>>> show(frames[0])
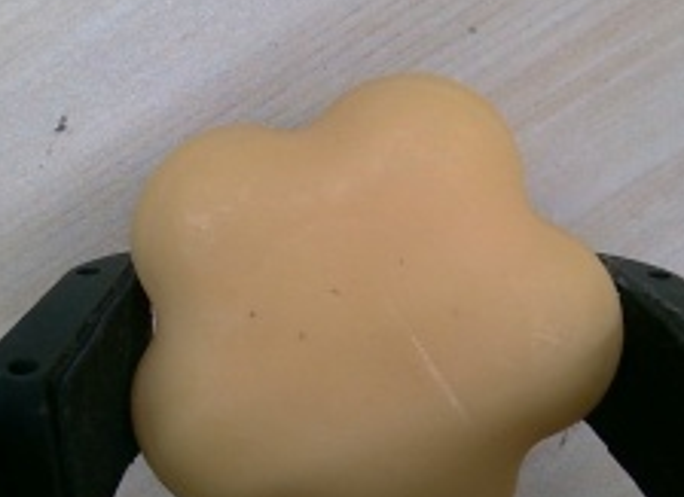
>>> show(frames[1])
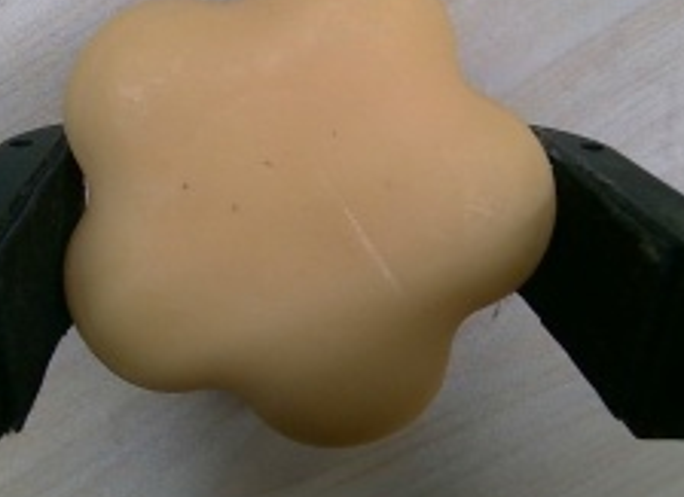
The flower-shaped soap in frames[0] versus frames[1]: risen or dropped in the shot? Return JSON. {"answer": "dropped"}
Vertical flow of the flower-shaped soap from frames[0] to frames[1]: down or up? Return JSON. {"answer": "up"}
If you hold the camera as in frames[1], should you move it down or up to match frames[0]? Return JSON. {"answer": "up"}
